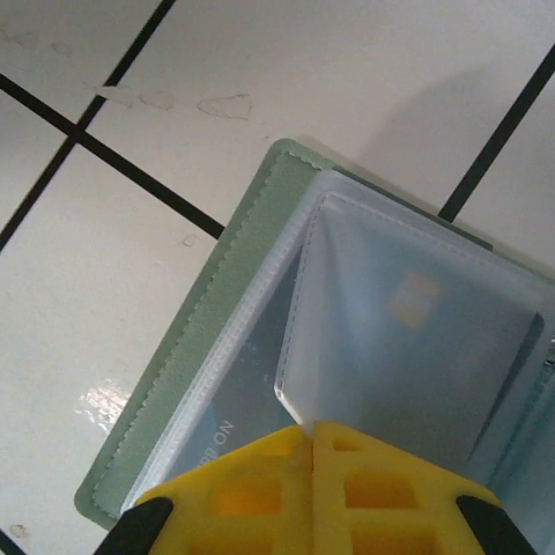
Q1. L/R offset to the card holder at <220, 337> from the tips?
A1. 2.2 centimeters to the left

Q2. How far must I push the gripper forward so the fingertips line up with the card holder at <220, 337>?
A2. 2.7 centimeters

